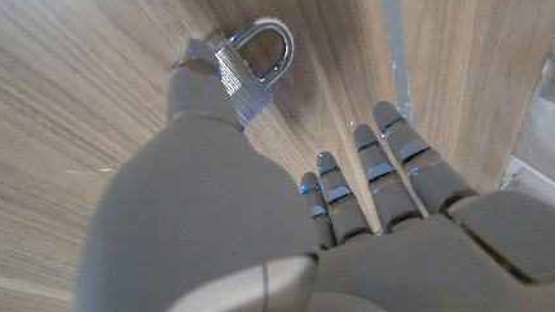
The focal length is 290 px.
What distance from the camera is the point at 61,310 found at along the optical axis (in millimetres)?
276

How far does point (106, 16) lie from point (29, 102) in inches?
2.39

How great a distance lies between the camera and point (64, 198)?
216mm

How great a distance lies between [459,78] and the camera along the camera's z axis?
1.060ft

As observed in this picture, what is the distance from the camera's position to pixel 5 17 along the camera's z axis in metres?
0.15

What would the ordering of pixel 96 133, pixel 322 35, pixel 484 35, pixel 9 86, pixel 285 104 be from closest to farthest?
pixel 9 86 → pixel 96 133 → pixel 322 35 → pixel 285 104 → pixel 484 35

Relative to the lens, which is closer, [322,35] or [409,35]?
[322,35]

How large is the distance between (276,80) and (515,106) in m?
0.46

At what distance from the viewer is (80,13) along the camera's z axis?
16.2 cm

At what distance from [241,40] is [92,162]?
122 millimetres

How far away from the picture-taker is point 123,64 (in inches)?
7.14

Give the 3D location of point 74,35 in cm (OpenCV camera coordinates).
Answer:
(-10.2, -5.6, 16.6)

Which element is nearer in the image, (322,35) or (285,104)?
(322,35)

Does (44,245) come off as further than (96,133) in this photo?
Yes

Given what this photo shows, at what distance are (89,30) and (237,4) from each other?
3.09 inches

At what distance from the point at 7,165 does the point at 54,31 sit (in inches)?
3.19

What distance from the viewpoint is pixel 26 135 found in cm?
18.5

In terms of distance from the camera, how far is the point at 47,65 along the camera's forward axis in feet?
0.56

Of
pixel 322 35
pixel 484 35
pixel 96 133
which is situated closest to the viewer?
pixel 96 133

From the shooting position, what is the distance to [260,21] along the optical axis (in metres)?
0.19

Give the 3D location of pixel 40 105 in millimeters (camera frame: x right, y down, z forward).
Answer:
(-127, -25, 179)

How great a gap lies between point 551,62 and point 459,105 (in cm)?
19.1

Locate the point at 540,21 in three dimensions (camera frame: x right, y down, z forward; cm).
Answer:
(33.3, -15.8, 32.6)
